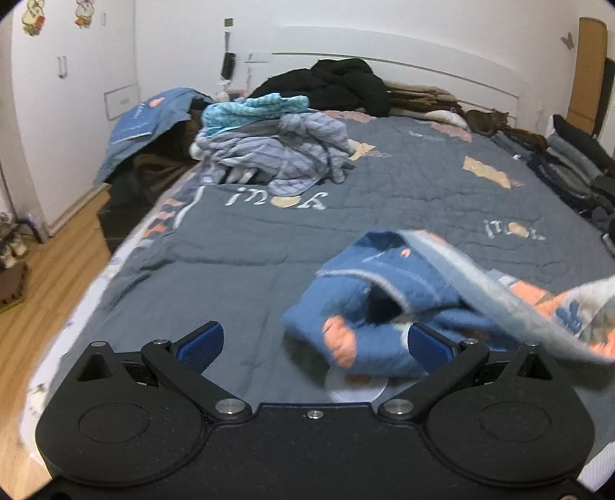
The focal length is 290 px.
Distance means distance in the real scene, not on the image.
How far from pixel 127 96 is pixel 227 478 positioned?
7.815 ft

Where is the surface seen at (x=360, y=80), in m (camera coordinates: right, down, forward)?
(0.221, -0.864, 1.235)

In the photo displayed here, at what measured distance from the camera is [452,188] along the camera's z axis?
2.268ft

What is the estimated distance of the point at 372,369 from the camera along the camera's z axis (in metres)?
0.251

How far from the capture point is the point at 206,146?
0.601 metres

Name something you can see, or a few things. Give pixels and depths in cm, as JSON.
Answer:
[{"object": "grey bedspread", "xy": [250, 246], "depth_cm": 44.6}]

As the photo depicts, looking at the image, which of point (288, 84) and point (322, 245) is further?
point (288, 84)

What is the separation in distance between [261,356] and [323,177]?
0.449m

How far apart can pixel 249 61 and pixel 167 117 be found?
1140 millimetres

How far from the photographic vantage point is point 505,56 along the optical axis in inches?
49.90

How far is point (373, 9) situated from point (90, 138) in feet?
6.406

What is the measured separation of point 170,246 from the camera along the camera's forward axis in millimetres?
425

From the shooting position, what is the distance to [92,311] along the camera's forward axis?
12.54 inches

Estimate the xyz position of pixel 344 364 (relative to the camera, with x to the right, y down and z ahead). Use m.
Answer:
(0.026, 0.101, 0.248)

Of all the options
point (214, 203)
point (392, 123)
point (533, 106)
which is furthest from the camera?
point (533, 106)

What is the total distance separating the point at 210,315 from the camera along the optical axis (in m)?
0.337

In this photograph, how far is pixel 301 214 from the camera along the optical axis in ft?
1.740

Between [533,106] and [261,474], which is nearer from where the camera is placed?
[261,474]
